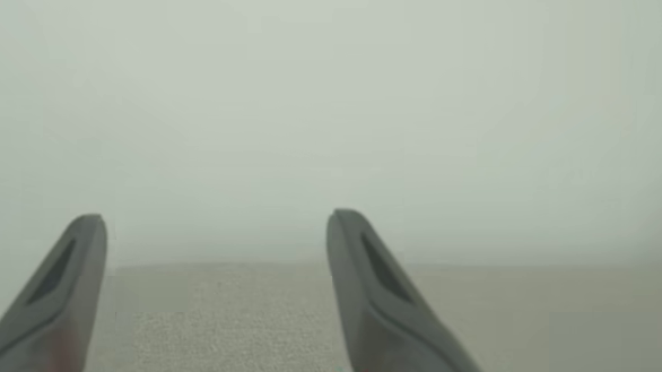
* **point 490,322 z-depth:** 20.1 in
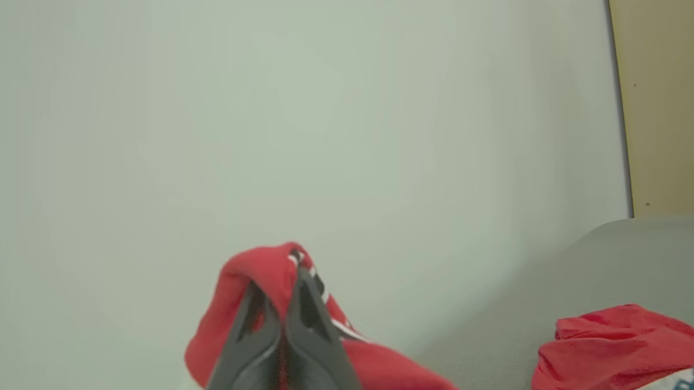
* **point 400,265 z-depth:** 39.3 in
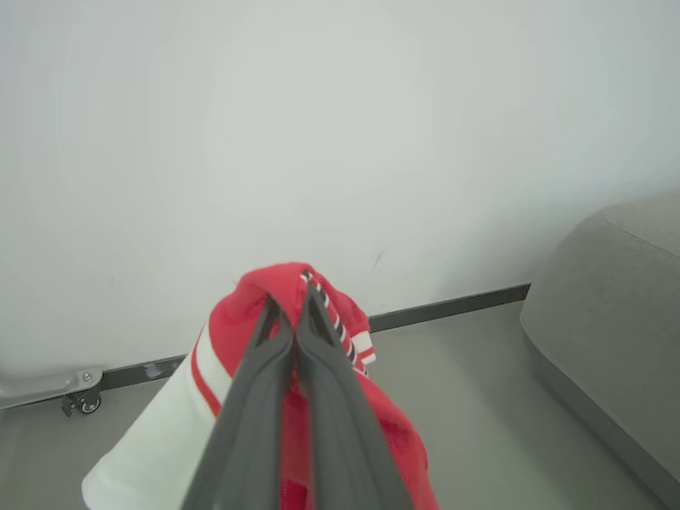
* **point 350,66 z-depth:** 20.4 in
